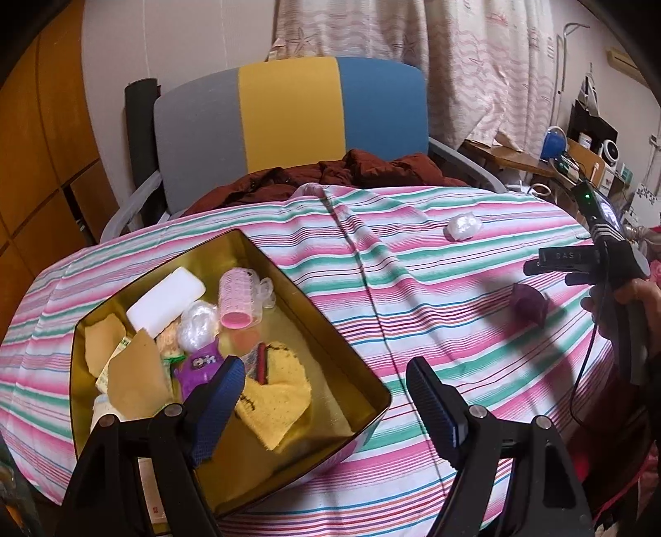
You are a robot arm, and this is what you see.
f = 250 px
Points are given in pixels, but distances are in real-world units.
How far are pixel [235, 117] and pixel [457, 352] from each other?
About 98.1cm.
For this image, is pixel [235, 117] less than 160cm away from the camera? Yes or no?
Yes.
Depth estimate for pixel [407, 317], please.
About 26.8cm.
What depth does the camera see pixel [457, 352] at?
About 23.1cm.
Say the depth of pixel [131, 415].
About 15.0cm.
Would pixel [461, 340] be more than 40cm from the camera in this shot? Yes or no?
No.
